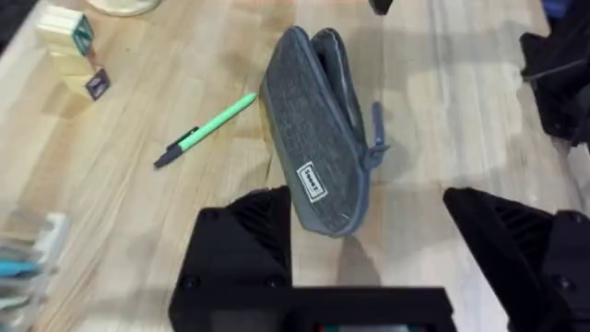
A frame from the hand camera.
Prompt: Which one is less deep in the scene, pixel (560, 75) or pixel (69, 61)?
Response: Pixel (69, 61)

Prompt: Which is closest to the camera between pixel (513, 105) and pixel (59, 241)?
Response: Pixel (59, 241)

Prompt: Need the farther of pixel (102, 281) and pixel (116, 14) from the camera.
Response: Pixel (116, 14)

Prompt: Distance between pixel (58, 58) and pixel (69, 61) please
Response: 0.4 in

